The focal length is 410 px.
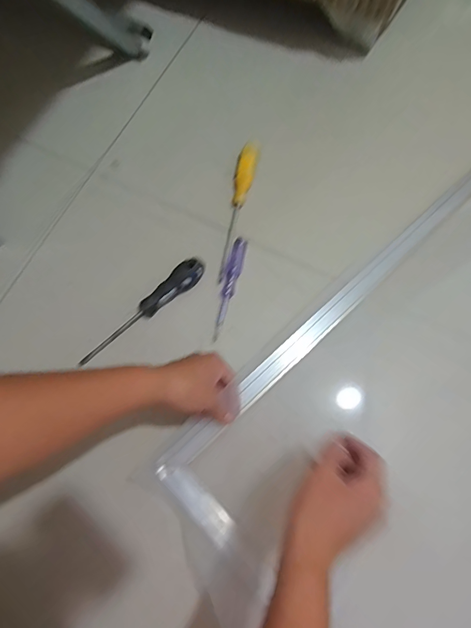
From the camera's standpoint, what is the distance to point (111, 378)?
0.352 metres

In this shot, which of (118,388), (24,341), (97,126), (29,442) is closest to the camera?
(29,442)

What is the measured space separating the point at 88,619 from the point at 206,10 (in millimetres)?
939

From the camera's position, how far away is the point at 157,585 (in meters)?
0.464

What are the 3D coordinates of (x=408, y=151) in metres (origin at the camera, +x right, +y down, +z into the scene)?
(0.330, -0.310, 0.774)

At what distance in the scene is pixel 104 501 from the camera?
492 mm

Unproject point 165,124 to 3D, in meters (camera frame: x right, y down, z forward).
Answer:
(-0.116, -0.316, 0.679)

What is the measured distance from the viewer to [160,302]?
552 mm

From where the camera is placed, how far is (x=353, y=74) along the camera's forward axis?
2.329ft

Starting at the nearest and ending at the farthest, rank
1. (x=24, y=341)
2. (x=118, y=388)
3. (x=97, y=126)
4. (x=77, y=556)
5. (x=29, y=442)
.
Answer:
(x=29, y=442)
(x=118, y=388)
(x=77, y=556)
(x=24, y=341)
(x=97, y=126)

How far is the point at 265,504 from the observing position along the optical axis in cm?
48.3

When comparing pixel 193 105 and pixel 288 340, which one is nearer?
pixel 288 340

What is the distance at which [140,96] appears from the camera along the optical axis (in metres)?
0.677

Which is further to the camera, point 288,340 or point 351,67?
point 351,67

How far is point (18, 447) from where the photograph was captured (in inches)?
11.14

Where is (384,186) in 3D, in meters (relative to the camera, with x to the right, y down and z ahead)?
(0.277, -0.237, 0.755)

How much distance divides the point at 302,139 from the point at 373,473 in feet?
1.890

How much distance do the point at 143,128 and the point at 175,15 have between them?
0.230 m

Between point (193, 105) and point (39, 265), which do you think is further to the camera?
point (193, 105)

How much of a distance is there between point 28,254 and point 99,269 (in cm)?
10.2

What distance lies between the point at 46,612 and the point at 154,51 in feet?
2.714

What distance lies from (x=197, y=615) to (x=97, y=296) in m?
0.440

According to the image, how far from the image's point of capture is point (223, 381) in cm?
45.9
